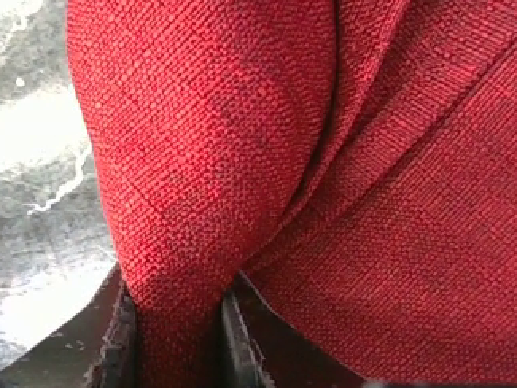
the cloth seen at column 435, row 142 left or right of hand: right
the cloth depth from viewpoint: 11.4 cm
